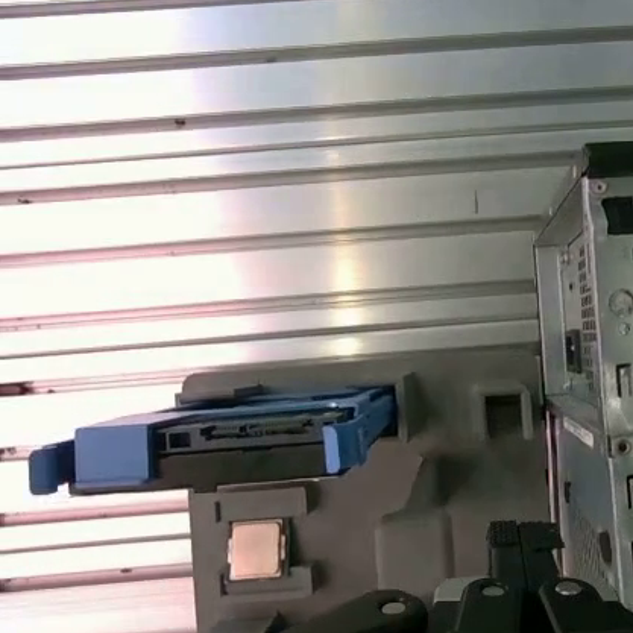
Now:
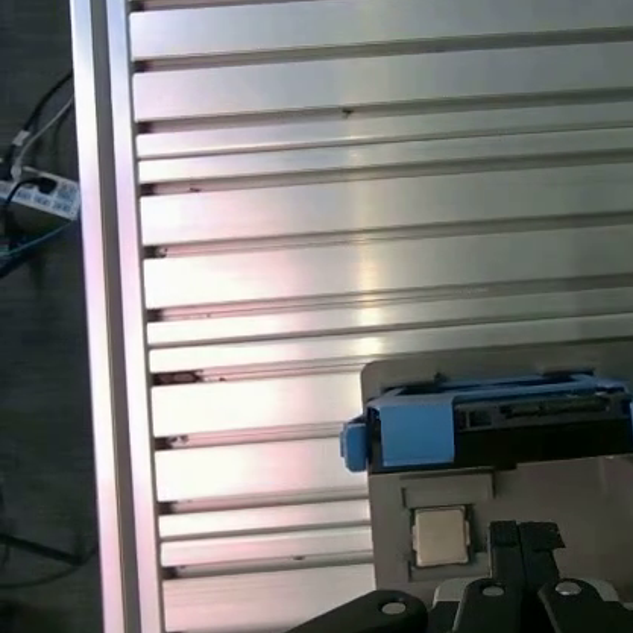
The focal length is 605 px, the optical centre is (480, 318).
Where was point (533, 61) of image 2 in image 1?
[365, 71]
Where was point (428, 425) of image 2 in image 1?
[123, 448]
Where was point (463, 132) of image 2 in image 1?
[293, 144]
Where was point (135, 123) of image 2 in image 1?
out of view
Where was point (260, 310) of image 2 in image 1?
[89, 322]
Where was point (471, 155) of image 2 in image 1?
[300, 167]
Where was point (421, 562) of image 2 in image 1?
[234, 575]
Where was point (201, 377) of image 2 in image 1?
[30, 388]
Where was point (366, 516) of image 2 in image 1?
[191, 528]
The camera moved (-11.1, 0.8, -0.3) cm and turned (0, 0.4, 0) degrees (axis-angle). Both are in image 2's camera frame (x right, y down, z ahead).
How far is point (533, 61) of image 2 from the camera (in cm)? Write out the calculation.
Same point in image 1: (365, 71)
Lens distortion: small
Without the rotation = (365, 71) rotated by (0, -0.4, 0) degrees = (361, 71)
Shift in x = 361 − 533 = -172 px
Pixels from centre = 361 − 480 = -119 px
Depth = (focal length × move right − pixels from centre × move ahead) / shift = (605 × (-11.1) − (-119) × (-0.3)) / (-172) = (-6715.5 − 35.7) / (-172) = -6751.2 / (-172) = 39.3 cm
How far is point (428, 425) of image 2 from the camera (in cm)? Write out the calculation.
Same point in image 1: (123, 448)
Lens distortion: small
Without the rotation = (123, 448) rotated by (0, -0.4, 0) degrees = (117, 449)
Shift in x = 117 − 428 = -311 px
Pixels from centre = 117 − 480 = -363 px
Depth = (focal length × move right − pixels from centre × move ahead) / shift = (605 × (-11.1) − (-363) × (-0.3)) / (-311) = (-6715.5 − 108.9) / (-311) = -6824.4 / (-311) = 21.9 cm
